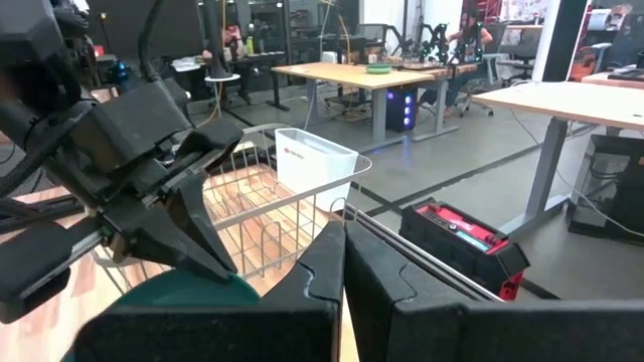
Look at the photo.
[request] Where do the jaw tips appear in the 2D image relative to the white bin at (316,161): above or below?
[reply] Below.
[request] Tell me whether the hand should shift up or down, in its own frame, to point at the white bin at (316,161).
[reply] down
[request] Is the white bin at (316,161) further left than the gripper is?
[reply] Yes.
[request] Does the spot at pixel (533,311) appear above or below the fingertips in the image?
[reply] Below.
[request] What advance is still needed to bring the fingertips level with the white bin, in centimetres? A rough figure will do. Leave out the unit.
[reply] 41
